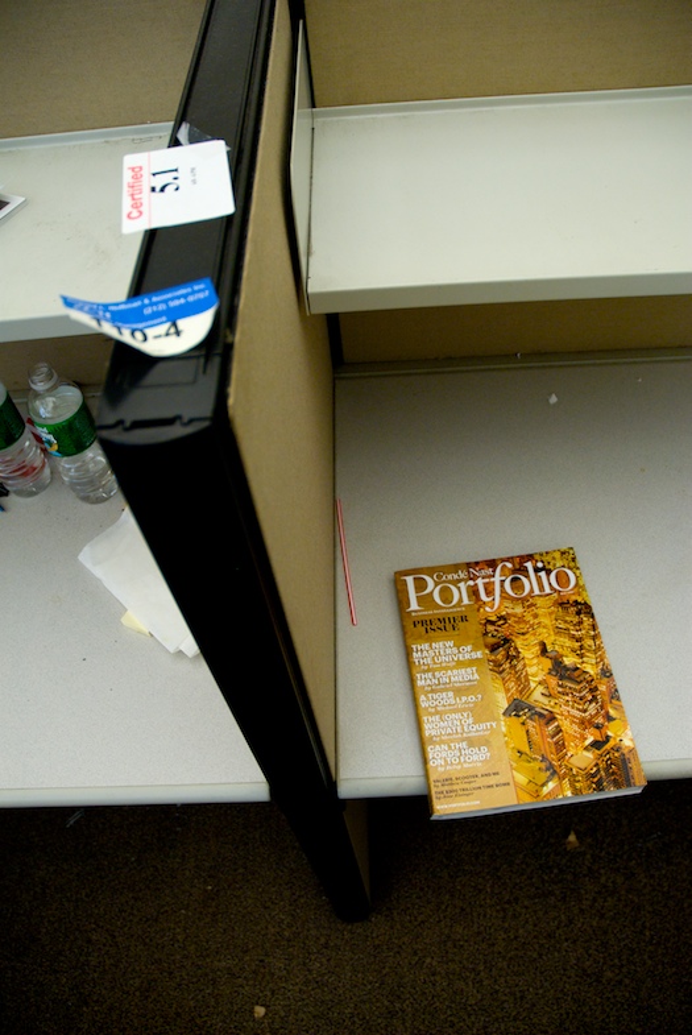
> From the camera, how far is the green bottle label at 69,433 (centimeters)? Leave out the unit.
99.0
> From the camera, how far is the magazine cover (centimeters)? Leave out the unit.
88.9
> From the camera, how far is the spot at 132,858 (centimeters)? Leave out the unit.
136.4
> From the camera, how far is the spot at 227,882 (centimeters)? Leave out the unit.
132.7
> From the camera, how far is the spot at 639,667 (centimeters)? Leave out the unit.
90.7
